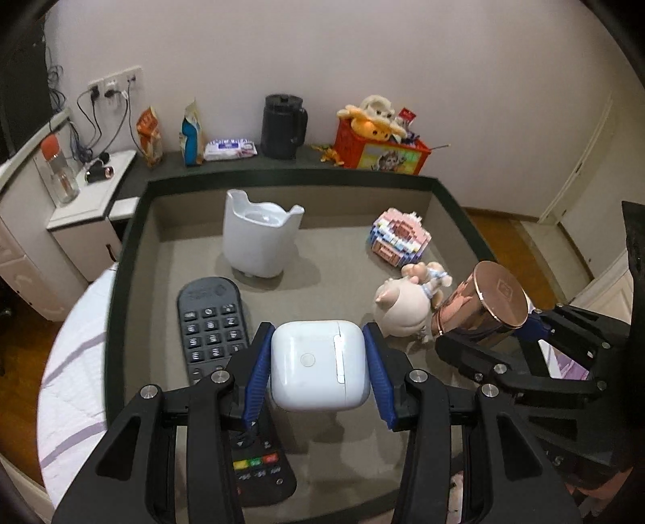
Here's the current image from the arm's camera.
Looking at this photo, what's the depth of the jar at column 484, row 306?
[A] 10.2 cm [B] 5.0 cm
A
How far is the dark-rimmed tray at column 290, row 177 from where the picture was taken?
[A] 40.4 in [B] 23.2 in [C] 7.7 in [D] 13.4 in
C
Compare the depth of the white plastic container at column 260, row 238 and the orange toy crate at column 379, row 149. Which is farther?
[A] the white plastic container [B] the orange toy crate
B
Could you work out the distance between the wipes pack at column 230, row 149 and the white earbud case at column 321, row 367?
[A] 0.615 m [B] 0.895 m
B
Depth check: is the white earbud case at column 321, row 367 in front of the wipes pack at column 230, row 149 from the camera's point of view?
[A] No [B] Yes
B
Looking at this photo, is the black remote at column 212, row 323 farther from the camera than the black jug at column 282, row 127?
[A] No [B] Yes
A
